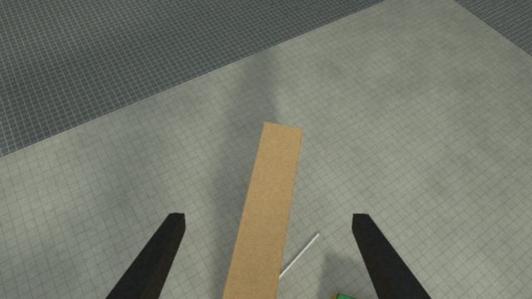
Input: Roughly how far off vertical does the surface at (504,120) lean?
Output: Roughly 90°.
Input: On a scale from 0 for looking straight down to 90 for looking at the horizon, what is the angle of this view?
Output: Roughly 30°.
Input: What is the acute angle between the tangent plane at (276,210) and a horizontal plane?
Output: Roughly 0°.
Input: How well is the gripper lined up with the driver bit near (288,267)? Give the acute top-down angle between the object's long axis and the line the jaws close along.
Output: Roughly 46°.
